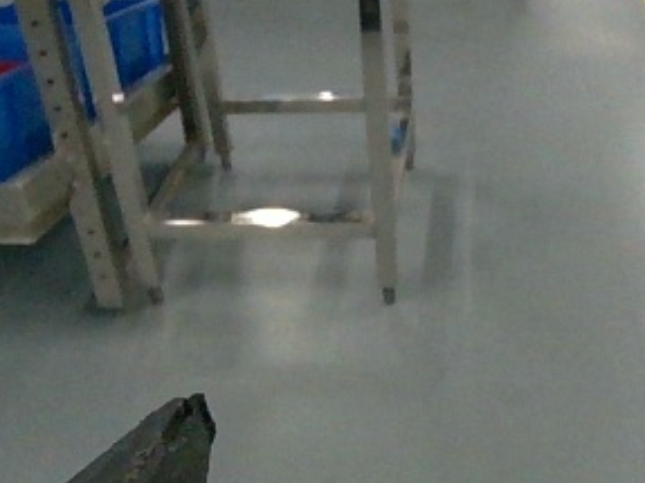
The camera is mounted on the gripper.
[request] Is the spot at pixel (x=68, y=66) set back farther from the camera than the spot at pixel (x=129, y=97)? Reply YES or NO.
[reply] NO
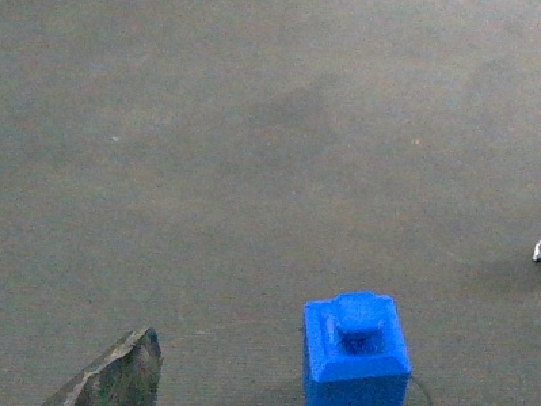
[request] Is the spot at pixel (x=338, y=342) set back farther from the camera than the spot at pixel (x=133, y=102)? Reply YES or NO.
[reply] NO
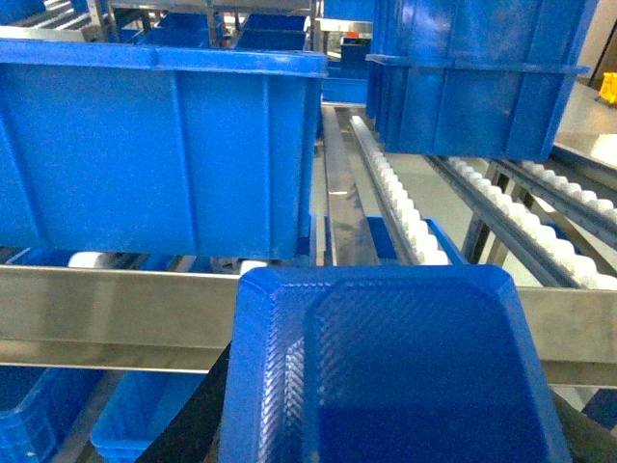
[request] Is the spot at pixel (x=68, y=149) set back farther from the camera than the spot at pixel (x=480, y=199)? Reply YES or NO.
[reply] NO
